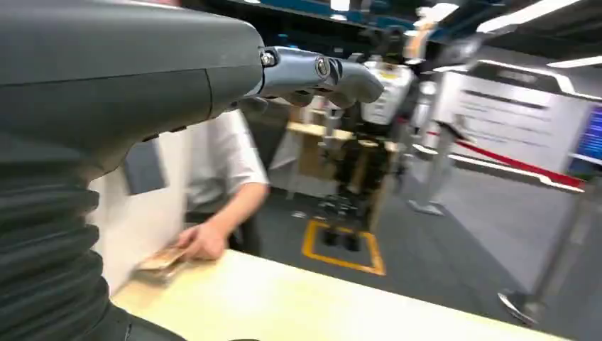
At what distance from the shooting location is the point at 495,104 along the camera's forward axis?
3.991m

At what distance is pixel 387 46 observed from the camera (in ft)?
5.439

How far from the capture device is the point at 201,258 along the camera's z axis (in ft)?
1.790
